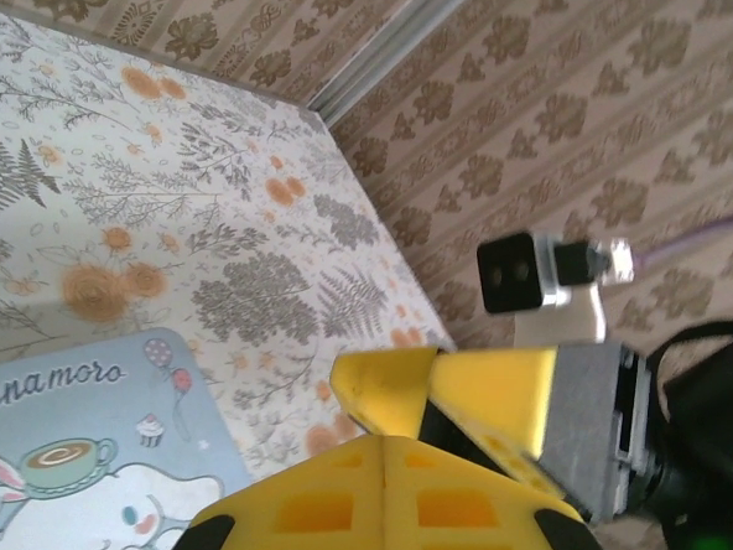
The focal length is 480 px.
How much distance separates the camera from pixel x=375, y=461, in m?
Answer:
0.079 m.
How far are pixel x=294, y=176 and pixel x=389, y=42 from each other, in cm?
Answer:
29.4 cm.
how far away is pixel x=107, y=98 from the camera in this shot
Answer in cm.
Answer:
44.9 cm.
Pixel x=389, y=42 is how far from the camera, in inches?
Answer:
29.6 in.
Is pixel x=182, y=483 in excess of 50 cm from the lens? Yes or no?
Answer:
No.
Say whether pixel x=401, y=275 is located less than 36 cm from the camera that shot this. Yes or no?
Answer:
No.
